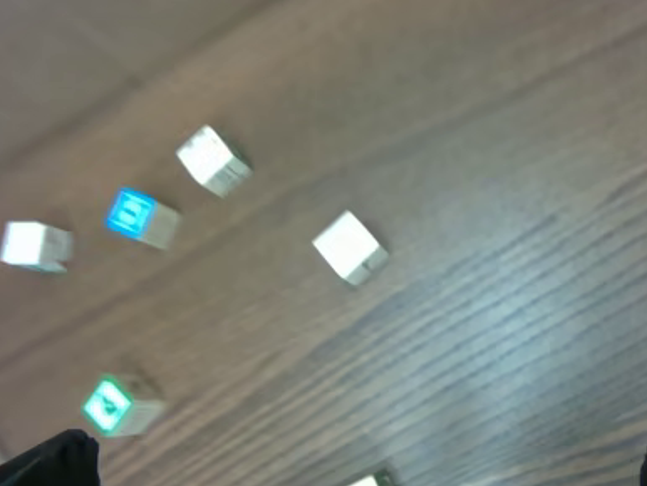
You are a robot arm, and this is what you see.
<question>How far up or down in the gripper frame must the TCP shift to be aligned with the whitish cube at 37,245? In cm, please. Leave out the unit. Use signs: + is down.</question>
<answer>7.9</answer>
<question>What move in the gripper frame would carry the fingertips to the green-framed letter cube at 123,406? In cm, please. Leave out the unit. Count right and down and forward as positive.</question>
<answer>-16.4, 15.1, 19.7</answer>
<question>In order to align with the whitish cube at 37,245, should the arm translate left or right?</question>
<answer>left</answer>
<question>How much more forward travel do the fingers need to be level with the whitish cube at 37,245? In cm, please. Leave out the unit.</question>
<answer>28.5</answer>
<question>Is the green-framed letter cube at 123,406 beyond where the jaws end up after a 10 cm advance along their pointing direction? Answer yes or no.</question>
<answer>yes</answer>
